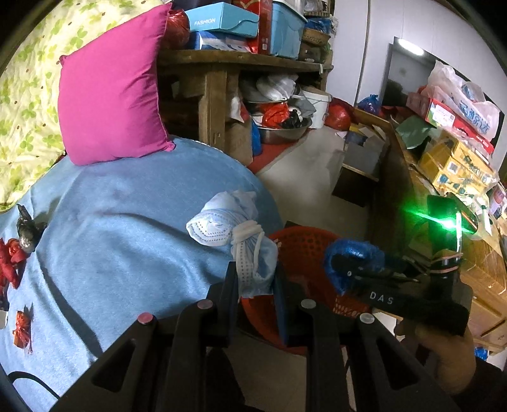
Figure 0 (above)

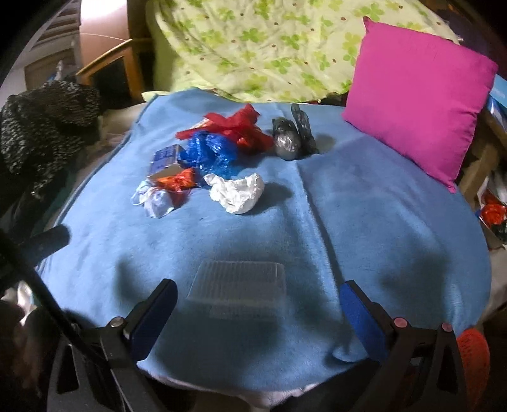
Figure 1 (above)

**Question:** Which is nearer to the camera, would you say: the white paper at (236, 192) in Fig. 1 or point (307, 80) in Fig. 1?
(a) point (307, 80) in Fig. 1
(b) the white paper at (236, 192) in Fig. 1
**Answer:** (b) the white paper at (236, 192) in Fig. 1

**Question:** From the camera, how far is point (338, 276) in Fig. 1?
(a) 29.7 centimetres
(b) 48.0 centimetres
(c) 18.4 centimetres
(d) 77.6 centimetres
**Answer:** (c) 18.4 centimetres

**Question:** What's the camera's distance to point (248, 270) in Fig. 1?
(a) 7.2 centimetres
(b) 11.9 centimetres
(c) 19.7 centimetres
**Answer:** (c) 19.7 centimetres

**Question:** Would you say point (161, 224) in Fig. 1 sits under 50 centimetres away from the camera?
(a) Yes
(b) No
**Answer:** (a) Yes

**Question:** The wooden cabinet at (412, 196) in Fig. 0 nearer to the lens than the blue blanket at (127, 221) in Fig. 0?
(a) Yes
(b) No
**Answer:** (b) No

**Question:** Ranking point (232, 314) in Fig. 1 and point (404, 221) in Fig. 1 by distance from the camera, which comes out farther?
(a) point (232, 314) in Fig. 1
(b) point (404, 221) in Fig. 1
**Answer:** (b) point (404, 221) in Fig. 1

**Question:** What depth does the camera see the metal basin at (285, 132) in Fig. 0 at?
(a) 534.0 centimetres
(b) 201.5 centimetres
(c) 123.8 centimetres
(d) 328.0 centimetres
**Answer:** (c) 123.8 centimetres

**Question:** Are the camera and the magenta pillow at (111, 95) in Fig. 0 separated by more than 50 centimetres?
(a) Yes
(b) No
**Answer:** (b) No

